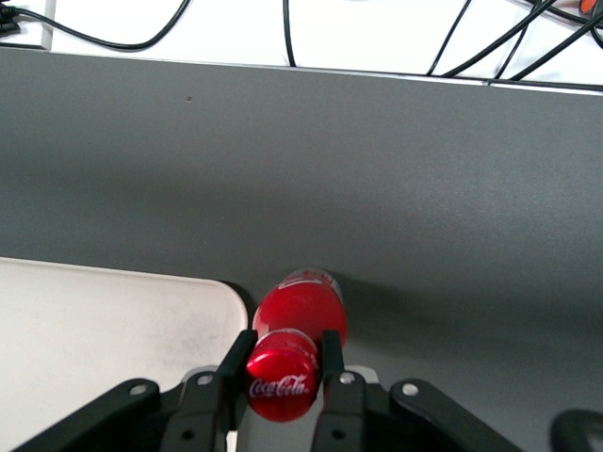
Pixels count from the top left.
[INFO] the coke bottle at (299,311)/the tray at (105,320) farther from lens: the tray
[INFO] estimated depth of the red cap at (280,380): 5.0 in
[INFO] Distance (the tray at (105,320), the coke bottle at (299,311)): 8.8 in
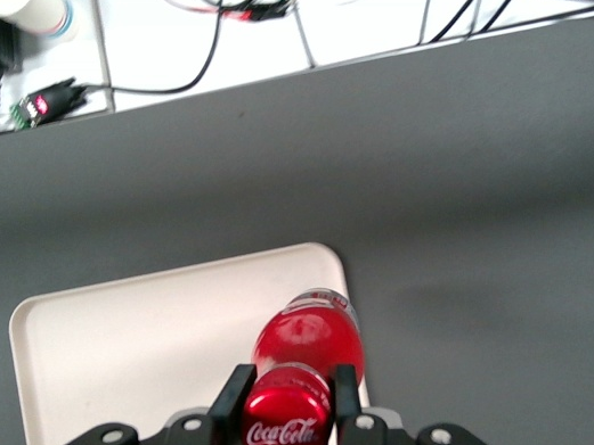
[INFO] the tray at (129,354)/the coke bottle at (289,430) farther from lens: the tray
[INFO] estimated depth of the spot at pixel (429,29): 18.9 in
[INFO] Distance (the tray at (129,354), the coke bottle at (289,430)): 16.5 in
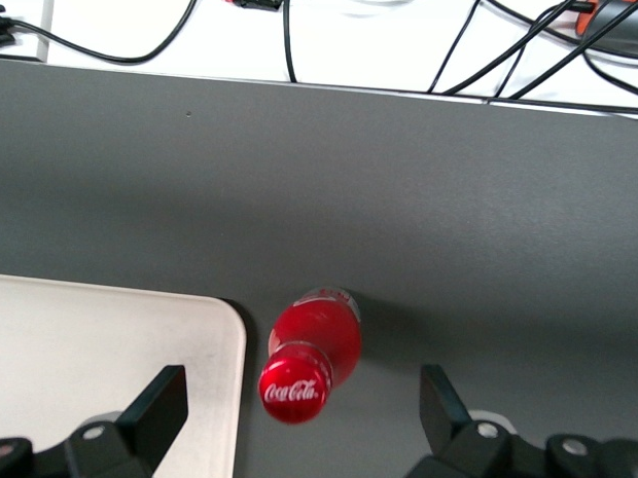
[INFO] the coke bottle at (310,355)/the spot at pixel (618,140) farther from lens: the spot at pixel (618,140)
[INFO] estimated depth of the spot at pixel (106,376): 13.4 in
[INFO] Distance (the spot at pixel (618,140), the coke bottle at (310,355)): 12.5 in
